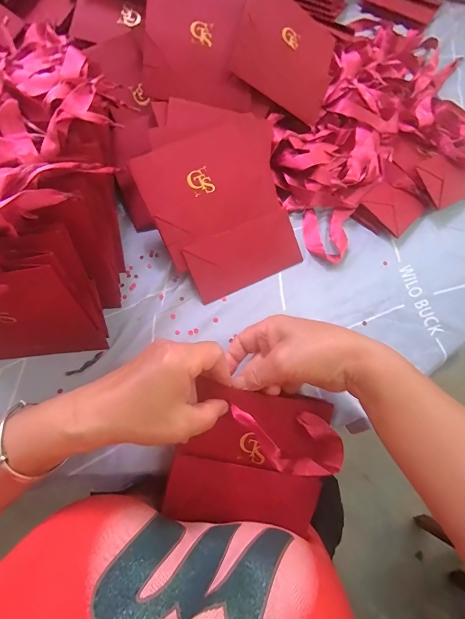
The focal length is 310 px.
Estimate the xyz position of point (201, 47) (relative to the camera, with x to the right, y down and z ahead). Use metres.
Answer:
(-0.040, -0.341, 0.399)

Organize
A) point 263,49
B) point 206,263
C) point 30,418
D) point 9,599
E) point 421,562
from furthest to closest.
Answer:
point 421,562 → point 263,49 → point 206,263 → point 30,418 → point 9,599

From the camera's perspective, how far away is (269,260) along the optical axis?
15.01 inches

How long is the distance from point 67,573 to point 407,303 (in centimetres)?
41.0

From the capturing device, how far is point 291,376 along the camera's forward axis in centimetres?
24.0

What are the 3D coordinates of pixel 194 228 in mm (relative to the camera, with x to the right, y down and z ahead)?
(-44, -92, 351)

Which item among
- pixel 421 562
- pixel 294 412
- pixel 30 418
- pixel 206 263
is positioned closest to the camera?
pixel 30 418

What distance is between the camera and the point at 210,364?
0.801ft

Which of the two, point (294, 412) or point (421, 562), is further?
point (421, 562)

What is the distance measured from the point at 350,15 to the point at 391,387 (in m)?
0.781

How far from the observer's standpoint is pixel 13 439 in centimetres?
22.2

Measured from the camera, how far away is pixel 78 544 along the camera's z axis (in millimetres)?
215

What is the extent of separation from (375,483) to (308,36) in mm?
1164

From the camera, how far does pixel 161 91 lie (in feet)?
1.285

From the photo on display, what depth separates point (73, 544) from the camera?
0.705 ft

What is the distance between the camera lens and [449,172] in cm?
43.2

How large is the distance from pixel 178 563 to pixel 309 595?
0.288ft

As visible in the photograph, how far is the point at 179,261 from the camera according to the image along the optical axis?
1.159ft

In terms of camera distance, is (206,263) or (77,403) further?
(206,263)

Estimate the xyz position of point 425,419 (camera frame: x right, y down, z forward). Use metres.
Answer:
(0.134, 0.076, 0.213)

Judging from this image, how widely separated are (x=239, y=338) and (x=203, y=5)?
0.443 metres

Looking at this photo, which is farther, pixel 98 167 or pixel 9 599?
pixel 98 167

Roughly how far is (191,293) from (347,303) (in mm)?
190
